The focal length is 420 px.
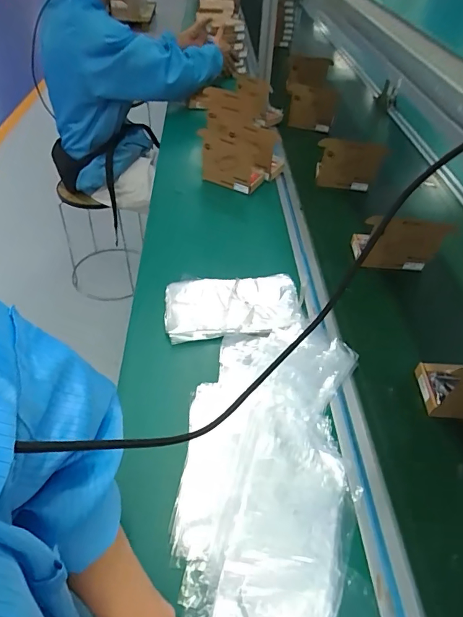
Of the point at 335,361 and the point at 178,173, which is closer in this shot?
the point at 335,361

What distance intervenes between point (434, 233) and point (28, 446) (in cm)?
74.9

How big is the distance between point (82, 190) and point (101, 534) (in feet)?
4.512

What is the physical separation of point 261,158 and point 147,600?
2.929 ft

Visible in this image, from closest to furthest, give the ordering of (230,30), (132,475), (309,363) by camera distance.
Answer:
(132,475) → (309,363) → (230,30)

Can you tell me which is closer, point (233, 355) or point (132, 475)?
point (132, 475)

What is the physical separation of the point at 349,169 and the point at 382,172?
0.077 m

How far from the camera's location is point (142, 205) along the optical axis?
1.485 m

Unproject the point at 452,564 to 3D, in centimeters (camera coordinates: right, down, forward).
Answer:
(24.8, 28.7, 47.6)

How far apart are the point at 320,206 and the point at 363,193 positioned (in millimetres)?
116

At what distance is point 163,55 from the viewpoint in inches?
46.41

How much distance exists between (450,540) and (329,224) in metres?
0.850

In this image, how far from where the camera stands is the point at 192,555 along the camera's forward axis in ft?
1.486

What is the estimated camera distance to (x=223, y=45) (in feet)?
5.081

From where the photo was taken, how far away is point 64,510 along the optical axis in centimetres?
29.5

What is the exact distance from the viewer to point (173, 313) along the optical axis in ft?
2.231

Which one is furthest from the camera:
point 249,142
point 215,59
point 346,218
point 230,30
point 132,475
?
point 230,30

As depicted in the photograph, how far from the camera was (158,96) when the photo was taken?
1.282 meters

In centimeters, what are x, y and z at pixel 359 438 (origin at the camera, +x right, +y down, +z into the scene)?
(17.3, 17.6, 57.2)

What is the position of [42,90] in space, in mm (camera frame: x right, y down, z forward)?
(-591, -681, 1324)

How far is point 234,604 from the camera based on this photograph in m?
0.423

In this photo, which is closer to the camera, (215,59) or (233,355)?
(233,355)

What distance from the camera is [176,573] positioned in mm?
441
